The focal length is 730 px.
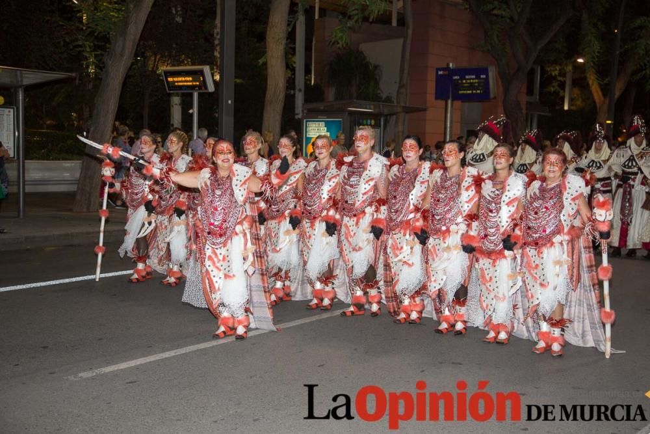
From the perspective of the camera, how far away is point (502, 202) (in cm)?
665

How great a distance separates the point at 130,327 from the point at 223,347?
120 cm

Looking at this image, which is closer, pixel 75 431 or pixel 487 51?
pixel 75 431

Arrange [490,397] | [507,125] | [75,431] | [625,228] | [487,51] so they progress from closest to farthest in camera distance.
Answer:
1. [75,431]
2. [490,397]
3. [507,125]
4. [625,228]
5. [487,51]

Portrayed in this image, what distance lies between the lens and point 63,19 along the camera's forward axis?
66.6ft

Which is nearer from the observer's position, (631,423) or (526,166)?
(631,423)

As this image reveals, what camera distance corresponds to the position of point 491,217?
6.71 metres

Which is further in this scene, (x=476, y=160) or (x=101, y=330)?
(x=476, y=160)

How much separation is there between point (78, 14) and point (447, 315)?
50.0 feet

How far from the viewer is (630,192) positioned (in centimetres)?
1266

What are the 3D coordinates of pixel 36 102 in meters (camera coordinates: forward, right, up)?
(25.92, -10.31, 4.08)

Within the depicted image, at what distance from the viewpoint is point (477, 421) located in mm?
4926

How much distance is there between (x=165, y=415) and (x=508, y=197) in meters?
3.60

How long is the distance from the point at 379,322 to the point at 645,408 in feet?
9.65

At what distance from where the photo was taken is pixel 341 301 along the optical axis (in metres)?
8.61

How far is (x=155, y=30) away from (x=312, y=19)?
68.7 ft

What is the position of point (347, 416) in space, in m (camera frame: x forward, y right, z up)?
(4.98, 0.15, -1.36)

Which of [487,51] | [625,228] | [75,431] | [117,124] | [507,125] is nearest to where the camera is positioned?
[75,431]

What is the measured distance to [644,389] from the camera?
568 cm

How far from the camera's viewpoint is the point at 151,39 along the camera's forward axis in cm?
2061

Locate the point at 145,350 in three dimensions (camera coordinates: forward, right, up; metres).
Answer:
(6.39, -1.57, -1.17)

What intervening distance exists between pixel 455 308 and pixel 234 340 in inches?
86.3

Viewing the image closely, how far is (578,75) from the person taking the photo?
136 feet
